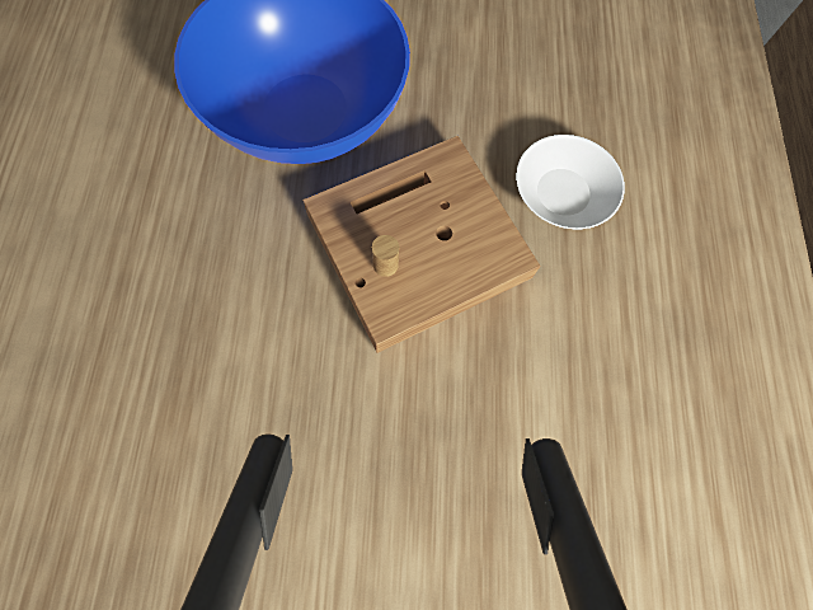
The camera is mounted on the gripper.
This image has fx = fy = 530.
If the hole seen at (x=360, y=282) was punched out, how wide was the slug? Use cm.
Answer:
0.7
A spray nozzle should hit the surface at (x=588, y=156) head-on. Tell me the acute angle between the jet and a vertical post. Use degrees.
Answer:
40
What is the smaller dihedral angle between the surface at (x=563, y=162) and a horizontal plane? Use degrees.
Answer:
39
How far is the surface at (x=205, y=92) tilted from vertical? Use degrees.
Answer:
29
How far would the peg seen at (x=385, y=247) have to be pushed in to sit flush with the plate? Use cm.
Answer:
2.8
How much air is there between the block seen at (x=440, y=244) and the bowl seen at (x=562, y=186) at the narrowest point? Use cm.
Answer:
1.7
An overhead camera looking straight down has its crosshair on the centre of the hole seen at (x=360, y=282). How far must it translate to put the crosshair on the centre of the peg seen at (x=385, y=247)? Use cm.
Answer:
2.2
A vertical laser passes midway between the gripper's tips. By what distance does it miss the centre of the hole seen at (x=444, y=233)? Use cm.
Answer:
16.7
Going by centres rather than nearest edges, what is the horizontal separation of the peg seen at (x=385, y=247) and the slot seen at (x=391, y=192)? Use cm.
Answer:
5.8
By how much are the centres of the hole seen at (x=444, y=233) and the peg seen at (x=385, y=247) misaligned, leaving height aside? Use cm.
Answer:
4.9
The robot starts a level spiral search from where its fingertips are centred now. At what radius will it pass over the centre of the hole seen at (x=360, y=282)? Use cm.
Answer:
12.7
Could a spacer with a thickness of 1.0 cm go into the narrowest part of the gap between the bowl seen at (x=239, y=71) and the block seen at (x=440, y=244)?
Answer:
Yes.
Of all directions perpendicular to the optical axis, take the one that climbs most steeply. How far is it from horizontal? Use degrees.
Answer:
19
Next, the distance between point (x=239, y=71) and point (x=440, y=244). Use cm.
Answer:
22.0
